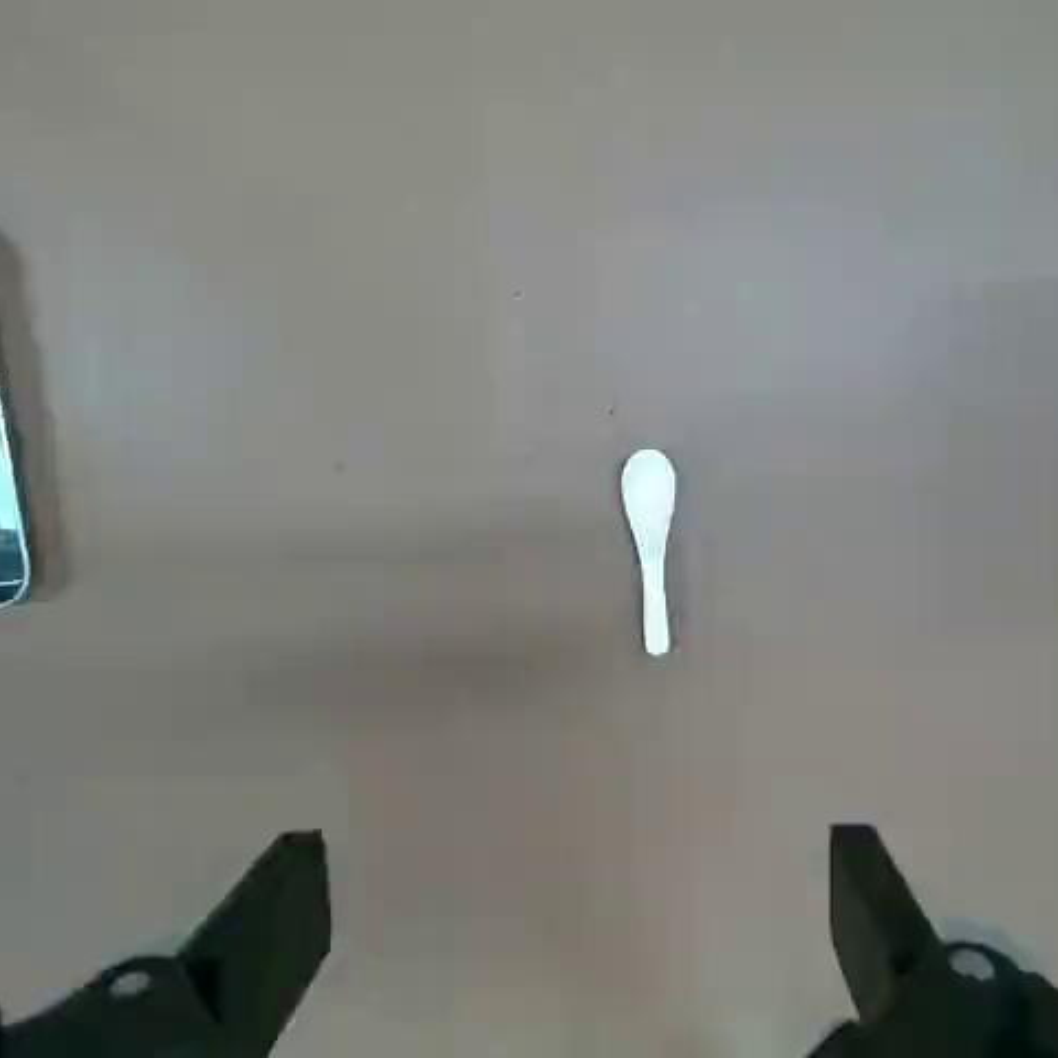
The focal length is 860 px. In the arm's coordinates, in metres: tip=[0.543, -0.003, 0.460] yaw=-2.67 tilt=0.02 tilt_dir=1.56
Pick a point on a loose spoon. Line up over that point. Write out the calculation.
Loose spoon: pixel (651, 549)
Spot straight below the gripper: (629, 525)
Error right in the picture ≈ 0.016 m
Error up in the picture ≈ -0.016 m
Picture right, in the arm's axes = (cos(yaw), sin(yaw)) = (cos(-2.67), sin(-2.67)) = (-0.891, -0.454)
Picture up, in the arm's axes = (-sin(yaw), cos(yaw)) = (0.454, -0.891)
Move = error right × picture right + error up × picture up = 0.016 × (-0.891, -0.454) + (-0.016) × (0.454, -0.891) = (-0.022, 0.007) m
New position = tip + move = (0.543, -0.003) + (-0.022, 0.007) = (0.521, 0.004) m
Distance to move = √((-0.022)² + 0.007²) = 0.023 m
Already lined up (within 0.02 m)? 0.023 ≥ 0.02, so no
